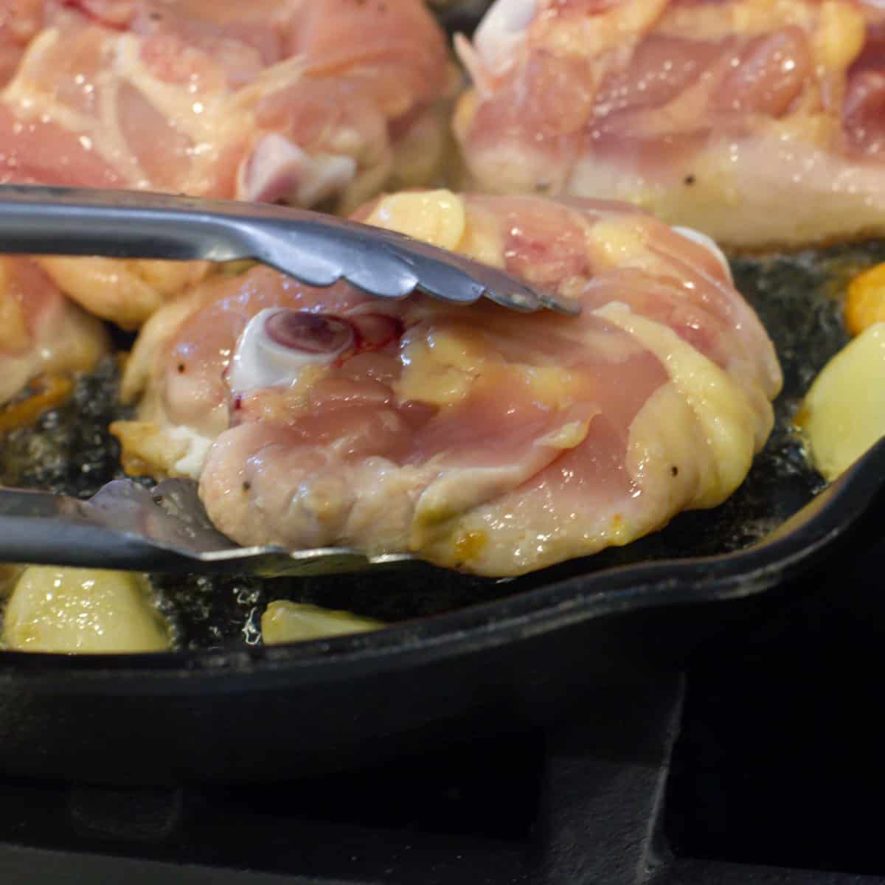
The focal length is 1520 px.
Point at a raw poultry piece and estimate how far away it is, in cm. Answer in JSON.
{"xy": [465, 393], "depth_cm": 27.6}
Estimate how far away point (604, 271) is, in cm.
30.3
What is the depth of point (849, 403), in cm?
30.4
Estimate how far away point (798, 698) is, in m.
0.287
